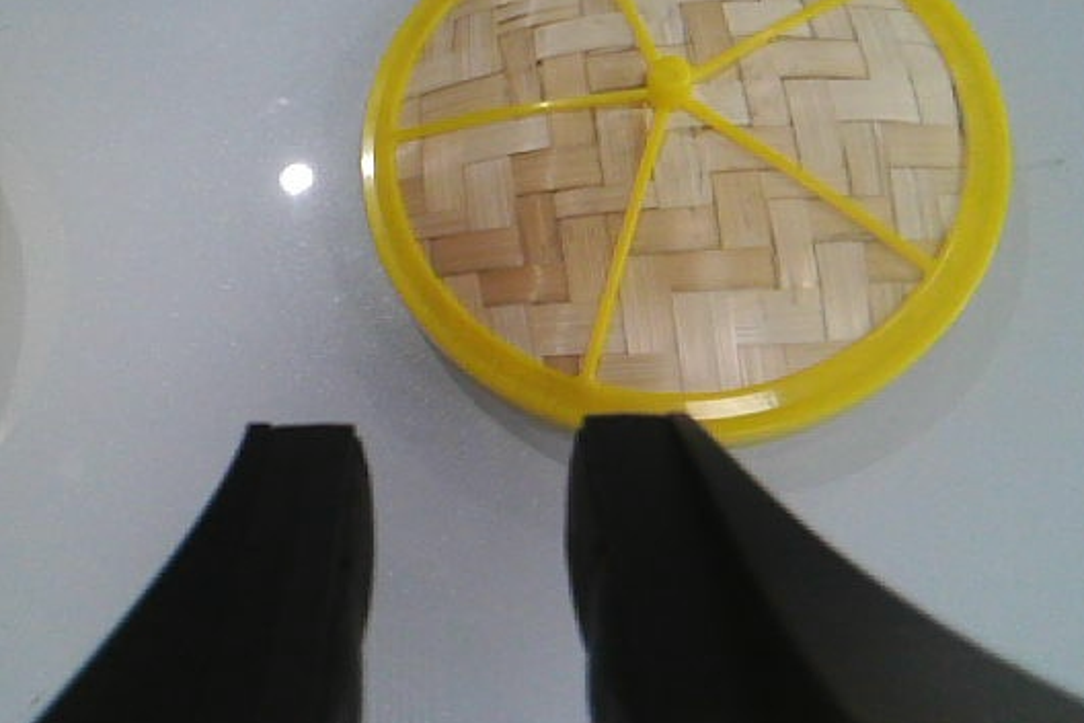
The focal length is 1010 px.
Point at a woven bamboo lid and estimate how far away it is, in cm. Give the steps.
Position in the image: (688, 142)
Endpoints: (367, 131), (1007, 189)
Span in the image = √((1007 − 367)² + (189 − 131)²) = 643 px
True span ≈ 21.6 cm
Depth = focal length × true span / span in the image = 1010 × 21.6 / 643 = 33.9 cm
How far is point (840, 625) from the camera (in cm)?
6.9
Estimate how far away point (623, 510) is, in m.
0.090
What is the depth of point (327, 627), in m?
0.071
